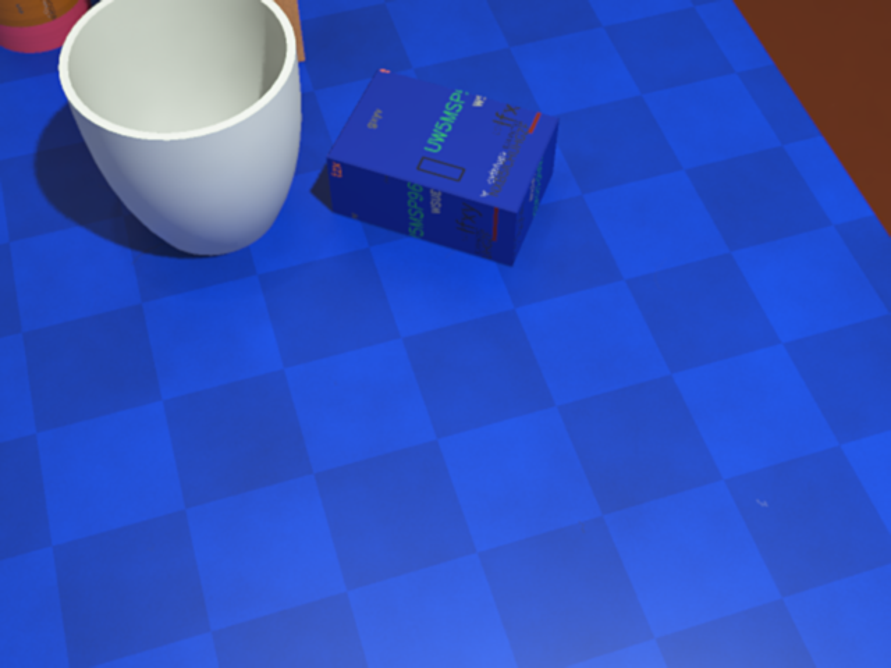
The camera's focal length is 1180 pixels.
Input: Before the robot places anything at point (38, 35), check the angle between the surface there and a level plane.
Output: About 90°.
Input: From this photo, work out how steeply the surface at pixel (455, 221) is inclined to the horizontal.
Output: About 90°.
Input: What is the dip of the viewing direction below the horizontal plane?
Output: About 56°.
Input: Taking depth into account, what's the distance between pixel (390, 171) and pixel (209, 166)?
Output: About 73 millimeters.
